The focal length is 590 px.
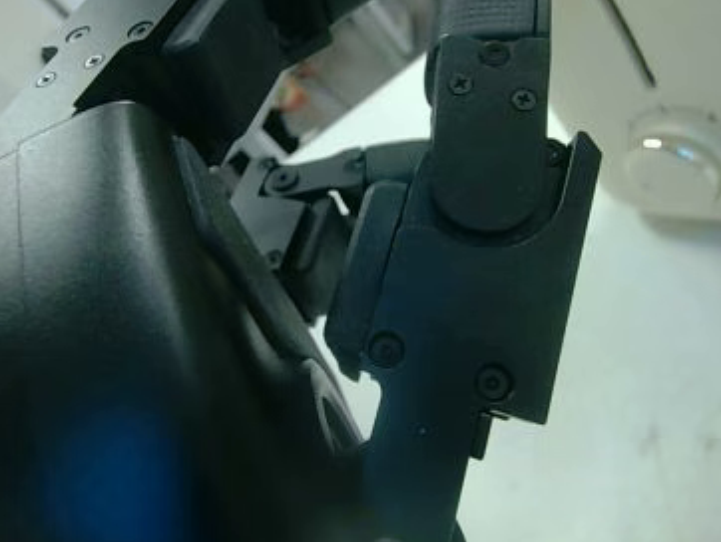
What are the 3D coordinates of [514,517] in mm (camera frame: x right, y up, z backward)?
(53, -84, -203)

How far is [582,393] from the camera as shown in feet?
0.706

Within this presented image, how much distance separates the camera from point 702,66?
0.514 feet

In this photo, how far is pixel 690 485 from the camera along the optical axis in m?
0.175

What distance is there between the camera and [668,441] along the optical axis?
7.35 inches

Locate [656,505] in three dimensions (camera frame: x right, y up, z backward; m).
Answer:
(0.089, -0.070, -0.178)

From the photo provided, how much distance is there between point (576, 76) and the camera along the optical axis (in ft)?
0.594

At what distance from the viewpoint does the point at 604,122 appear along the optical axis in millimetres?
187

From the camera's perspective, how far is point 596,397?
21.0 centimetres

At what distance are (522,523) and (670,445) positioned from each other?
0.054m

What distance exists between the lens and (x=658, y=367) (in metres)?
0.202

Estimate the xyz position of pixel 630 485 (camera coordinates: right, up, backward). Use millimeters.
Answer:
(84, -67, -186)

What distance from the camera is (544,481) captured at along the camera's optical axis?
0.204 meters
